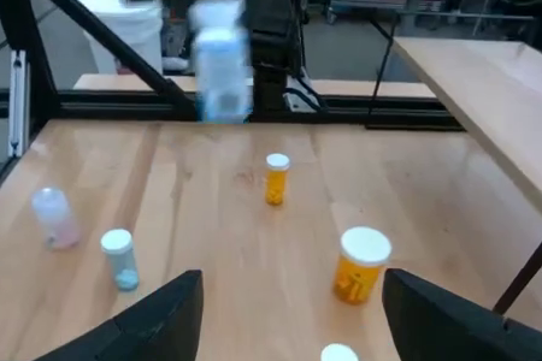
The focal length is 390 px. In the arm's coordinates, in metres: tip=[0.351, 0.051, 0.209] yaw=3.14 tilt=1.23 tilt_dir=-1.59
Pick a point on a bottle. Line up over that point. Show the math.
Bottle: pixel (117, 238)
Going straight down, the gripper lands: below the picture
Offset right in the picture ≈ -0.127 m
Offset up in the picture ≈ 0.180 m
Picture right, in the arm's axes = (cos(yaw), sin(yaw)) = (cos(3.14), sin(3.14)) = (-1.000, 0.002)
Picture up, in the arm's axes = (-sin(yaw), cos(yaw)) = (-0.002, -1.000)
Move = offset right · picture right + offset up · picture up = -0.127 · (-1.000, 0.002) + 0.180 · (-0.002, -1.000) = (0.127, -0.180) m
Target = tip + move = (0.351, 0.051) + (0.127, -0.180) = (0.478, -0.129) m
Length of the move = √(0.127² + (-0.180)²) = 0.220 m
Lined up already (within 0.02 m)? 0.220 ≥ 0.02, so no
